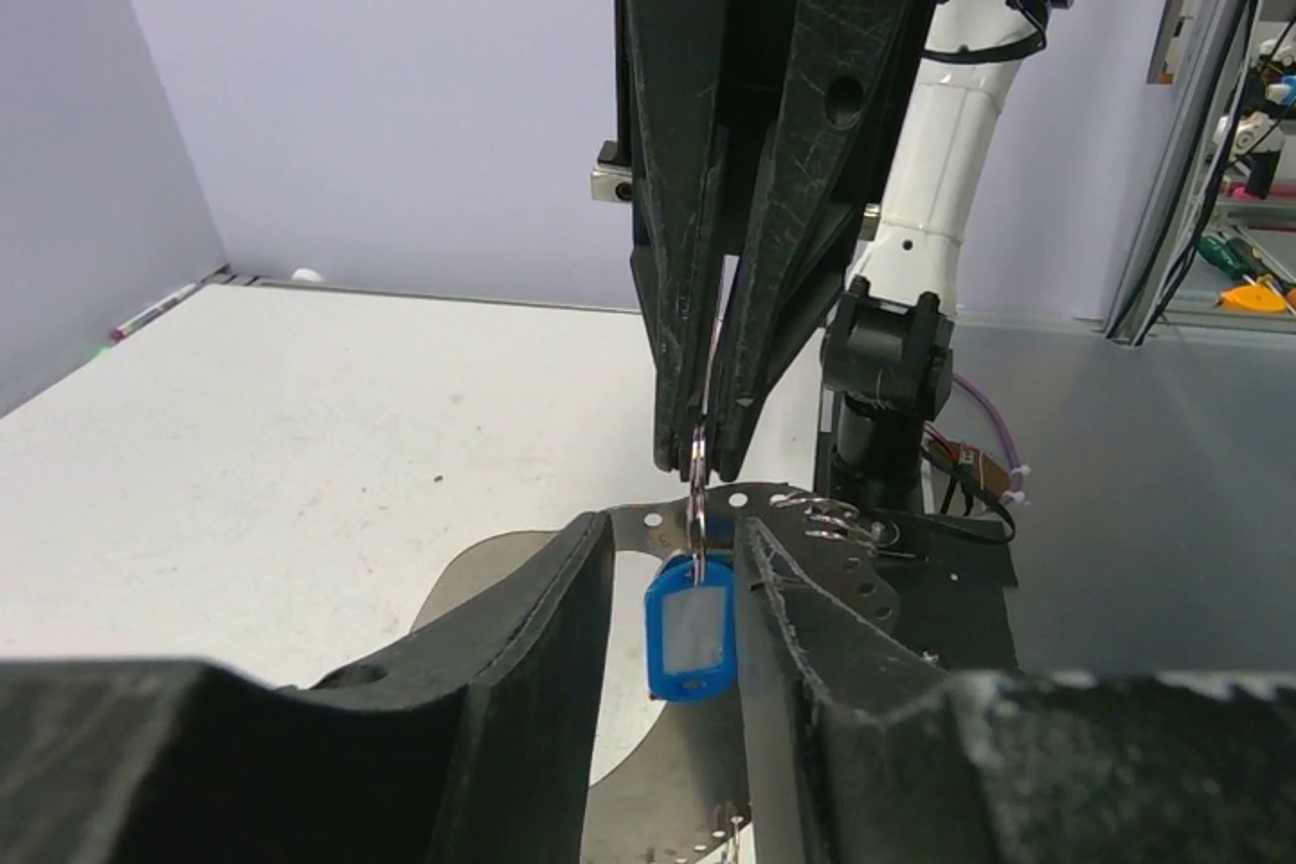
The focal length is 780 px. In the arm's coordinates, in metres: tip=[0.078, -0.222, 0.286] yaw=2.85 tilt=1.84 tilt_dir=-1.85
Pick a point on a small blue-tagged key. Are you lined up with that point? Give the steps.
Small blue-tagged key: at (688, 603)
Where the gripper would land if lowered vertically: (670, 623)
Offset right in the picture ≈ 0.003 m
Offset up in the picture ≈ 0.004 m
Picture right, in the arm's axes = (cos(yaw), sin(yaw)) = (cos(2.85), sin(2.85)) = (-0.958, 0.287)
Picture up, in the arm's axes = (-sin(yaw), cos(yaw)) = (-0.287, -0.958)
Move = offset right × picture right + offset up × picture up = 0.003 × (-0.958, 0.287) + 0.004 × (-0.287, -0.958) = (-0.004, -0.003) m
New position = tip + move = (0.078, -0.222) + (-0.004, -0.003) = (0.074, -0.225) m
Distance to move = √((-0.004)² + (-0.003)²) = 0.005 m
Lined up (within 0.02 m)? 0.005 < 0.02, so yes
